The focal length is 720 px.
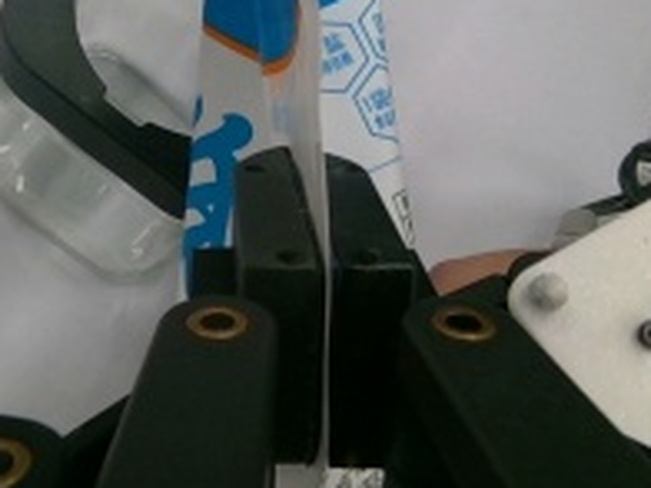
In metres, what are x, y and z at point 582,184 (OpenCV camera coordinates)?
(0.114, -0.028, 0.343)

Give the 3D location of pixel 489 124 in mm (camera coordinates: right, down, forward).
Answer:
(70, -53, 325)

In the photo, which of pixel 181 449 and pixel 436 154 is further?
pixel 436 154

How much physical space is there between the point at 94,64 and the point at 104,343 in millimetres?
95

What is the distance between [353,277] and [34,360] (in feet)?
0.495

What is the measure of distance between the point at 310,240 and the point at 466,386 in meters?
0.029

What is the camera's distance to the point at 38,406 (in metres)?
0.199

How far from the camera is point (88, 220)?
204mm

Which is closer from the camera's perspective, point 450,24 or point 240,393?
point 240,393

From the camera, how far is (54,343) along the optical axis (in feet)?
0.679

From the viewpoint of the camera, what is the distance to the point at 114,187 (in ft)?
0.549

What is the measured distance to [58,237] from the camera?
21.1 centimetres

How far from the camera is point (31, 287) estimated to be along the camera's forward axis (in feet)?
0.682

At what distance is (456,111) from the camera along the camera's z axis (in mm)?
318

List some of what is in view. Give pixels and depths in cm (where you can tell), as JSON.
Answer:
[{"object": "thin blue-and-white film", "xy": [290, 14]}, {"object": "jar", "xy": [74, 127], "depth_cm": 15.2}]

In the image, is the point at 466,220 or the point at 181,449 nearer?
the point at 181,449

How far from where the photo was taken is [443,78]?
0.321 m

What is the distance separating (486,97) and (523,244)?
68mm
